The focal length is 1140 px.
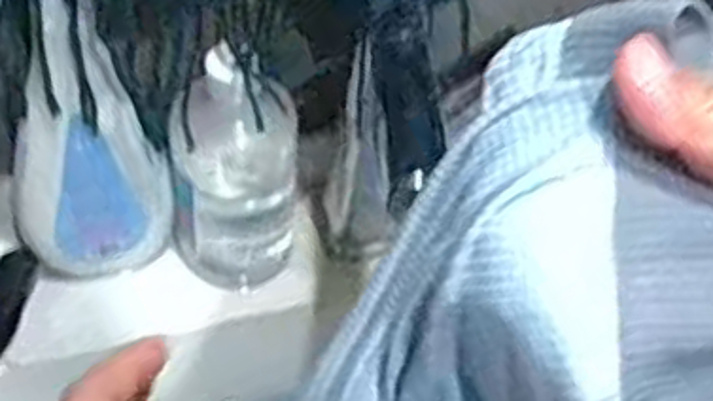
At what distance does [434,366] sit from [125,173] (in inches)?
14.20

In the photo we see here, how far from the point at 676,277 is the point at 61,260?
48.0 cm

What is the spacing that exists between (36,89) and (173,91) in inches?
2.87

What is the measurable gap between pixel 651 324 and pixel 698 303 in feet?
0.04

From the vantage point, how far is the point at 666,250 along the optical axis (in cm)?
29.2

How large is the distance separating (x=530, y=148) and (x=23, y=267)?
482 millimetres

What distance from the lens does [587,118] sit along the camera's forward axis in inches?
11.98

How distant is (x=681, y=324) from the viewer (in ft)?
0.96

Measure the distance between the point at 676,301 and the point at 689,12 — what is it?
7.4 centimetres

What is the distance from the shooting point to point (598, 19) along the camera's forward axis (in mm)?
311

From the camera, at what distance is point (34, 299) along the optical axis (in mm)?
709

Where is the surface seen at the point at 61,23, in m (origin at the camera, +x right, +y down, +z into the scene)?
(-0.146, -0.087, 0.566)

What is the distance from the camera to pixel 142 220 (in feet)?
2.29

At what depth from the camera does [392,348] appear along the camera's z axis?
350mm

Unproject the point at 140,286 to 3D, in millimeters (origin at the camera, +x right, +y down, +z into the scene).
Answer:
(-141, 56, 732)

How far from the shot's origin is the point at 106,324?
716mm

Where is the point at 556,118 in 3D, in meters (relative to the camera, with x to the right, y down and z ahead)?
(0.053, -0.022, 0.308)

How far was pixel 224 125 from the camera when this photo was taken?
65.0 cm
